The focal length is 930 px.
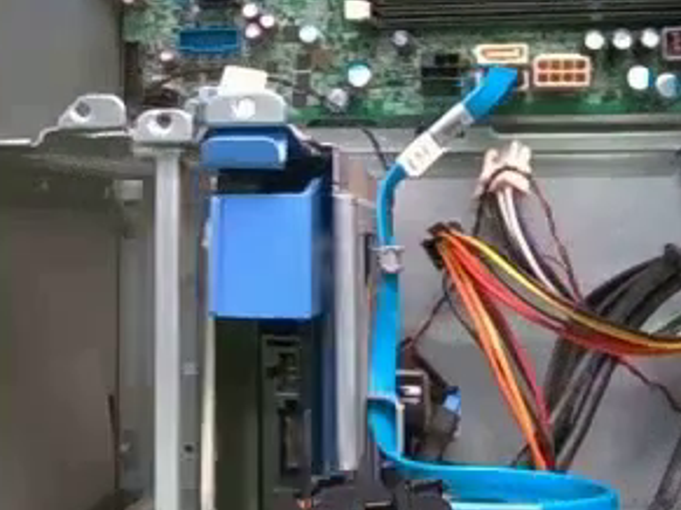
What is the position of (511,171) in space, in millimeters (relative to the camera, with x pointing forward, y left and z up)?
(338, -62, 30)

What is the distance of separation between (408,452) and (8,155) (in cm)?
17.6

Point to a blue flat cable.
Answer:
(384,305)

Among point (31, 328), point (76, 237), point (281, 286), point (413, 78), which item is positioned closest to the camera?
point (281, 286)

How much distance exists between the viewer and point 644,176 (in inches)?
13.49

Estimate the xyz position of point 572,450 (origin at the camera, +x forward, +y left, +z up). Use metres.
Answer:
(0.298, -0.072, -0.061)

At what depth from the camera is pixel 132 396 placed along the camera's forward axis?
369mm

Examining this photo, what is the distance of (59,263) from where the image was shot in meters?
0.31

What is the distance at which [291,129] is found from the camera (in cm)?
21.3

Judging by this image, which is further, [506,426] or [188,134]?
[506,426]

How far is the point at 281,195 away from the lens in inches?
8.42

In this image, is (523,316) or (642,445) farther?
(642,445)

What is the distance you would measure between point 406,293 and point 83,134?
0.17 m

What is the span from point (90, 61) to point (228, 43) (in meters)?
0.06

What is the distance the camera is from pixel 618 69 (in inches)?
13.04

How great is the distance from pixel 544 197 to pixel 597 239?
2.5 centimetres

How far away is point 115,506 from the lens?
1.138ft

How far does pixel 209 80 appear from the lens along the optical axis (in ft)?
1.17
